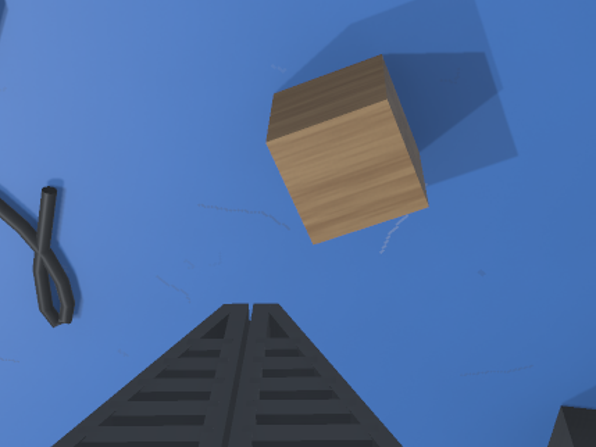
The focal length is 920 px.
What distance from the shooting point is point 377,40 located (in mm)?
228

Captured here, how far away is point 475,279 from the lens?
0.861ft

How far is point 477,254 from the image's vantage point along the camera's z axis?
258 millimetres

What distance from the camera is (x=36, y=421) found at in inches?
11.65

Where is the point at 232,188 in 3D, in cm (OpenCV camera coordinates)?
(-1.8, -1.0, 25.0)

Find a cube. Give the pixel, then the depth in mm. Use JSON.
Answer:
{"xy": [346, 150], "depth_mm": 211}

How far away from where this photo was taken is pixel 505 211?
0.251 metres

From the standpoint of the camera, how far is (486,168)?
0.245m

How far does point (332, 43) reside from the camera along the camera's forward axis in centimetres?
22.9

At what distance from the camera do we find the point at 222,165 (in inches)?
9.73
